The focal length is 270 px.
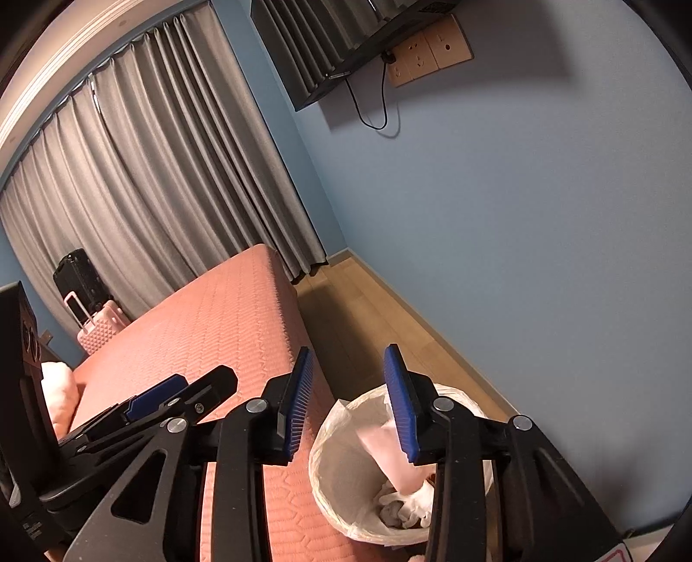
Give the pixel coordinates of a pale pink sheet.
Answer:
[389,458]

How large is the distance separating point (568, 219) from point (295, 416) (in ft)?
1.374

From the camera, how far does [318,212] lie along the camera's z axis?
1722 mm

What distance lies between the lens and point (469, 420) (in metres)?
0.068

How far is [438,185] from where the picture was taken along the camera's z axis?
21.93 inches

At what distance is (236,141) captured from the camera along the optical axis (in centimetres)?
135.1

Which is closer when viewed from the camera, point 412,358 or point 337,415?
point 337,415

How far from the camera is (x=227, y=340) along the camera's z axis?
677mm

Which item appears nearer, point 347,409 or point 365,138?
point 347,409

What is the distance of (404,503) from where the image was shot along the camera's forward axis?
348mm

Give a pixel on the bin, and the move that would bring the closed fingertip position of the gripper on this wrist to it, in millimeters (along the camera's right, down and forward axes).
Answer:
[333, 466], offset (-17, 223, 202)

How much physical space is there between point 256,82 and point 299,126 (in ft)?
1.453

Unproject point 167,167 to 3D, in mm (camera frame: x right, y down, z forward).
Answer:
(-1117, -768, 1291)

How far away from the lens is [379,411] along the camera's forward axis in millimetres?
394

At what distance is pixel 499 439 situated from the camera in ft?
0.207

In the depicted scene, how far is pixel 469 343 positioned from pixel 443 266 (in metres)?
0.277

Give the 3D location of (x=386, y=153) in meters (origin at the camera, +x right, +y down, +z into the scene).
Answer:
(0.119, -0.389, 0.690)

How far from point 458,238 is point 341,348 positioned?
0.790m

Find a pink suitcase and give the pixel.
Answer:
(101, 326)

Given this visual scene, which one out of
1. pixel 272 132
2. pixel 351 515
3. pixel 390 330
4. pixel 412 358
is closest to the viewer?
pixel 351 515
